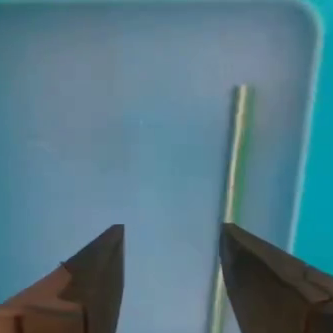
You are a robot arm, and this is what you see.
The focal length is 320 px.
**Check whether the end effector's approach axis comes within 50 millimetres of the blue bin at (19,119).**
No.

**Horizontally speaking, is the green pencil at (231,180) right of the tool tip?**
Yes.

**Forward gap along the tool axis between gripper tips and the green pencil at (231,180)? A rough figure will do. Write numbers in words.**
Forty-six millimetres.

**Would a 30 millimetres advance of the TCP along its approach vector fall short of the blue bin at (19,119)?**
Yes.

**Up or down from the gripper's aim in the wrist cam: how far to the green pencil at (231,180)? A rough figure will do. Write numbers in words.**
Up: three millimetres.

